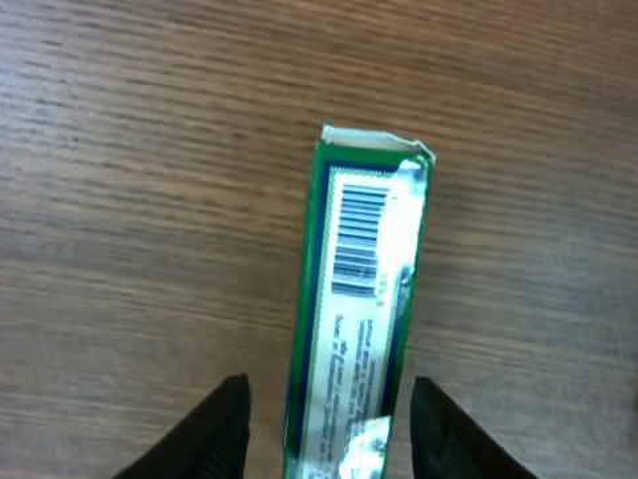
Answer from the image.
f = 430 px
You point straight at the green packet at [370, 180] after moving 8 mm to the right and 46 mm up.
